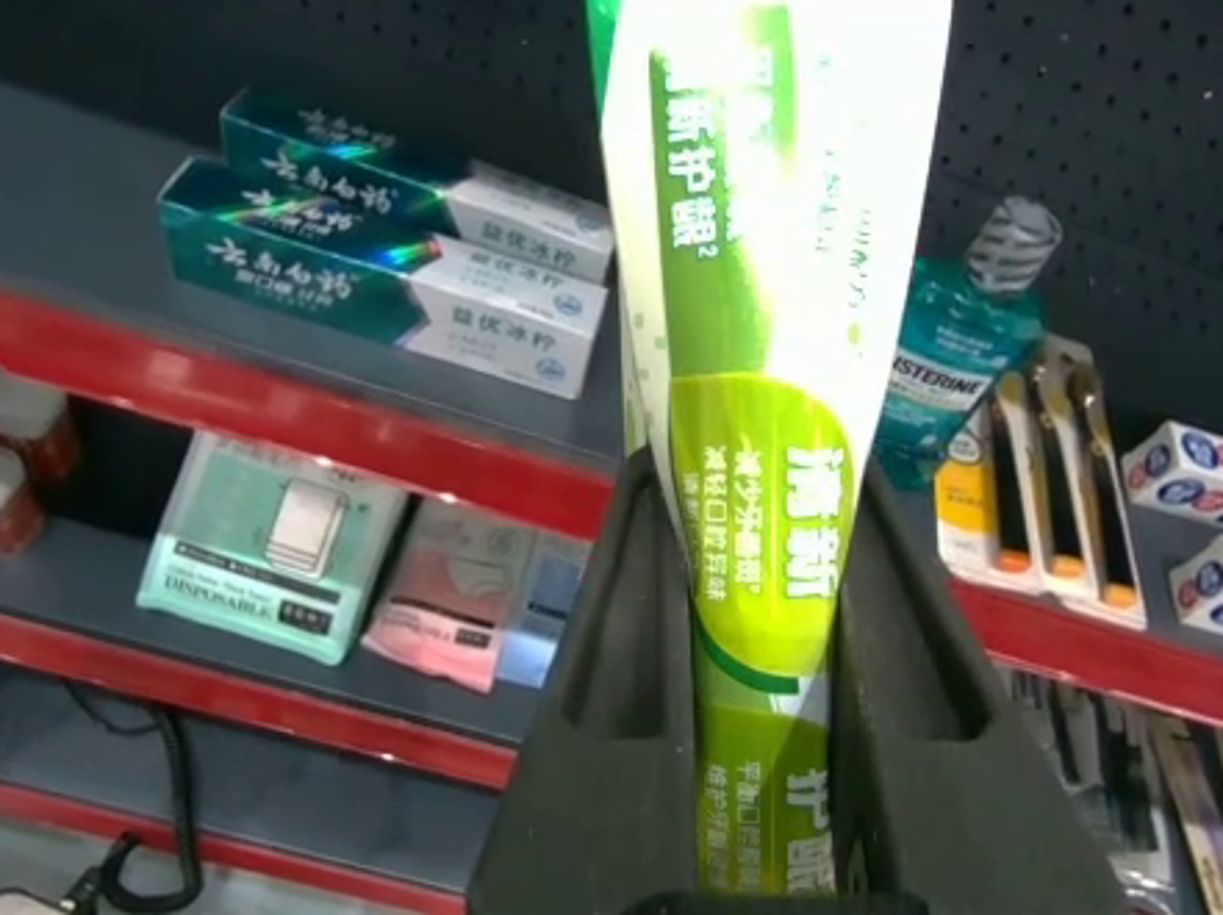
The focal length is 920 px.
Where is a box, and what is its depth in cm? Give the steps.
Pixel: (267, 245)
Edge pixels: (162, 208), (590, 347)
Size in pixels = sqrt((590 - 162)**2 + (347 - 208)**2) = 450 px
True size ~ 21.2 cm
Depth = focal length * true size / size in pixels = 920 * 21.2 / 450 = 43.3 cm
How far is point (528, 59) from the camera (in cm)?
63.0
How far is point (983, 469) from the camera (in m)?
0.530
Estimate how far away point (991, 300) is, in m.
0.411
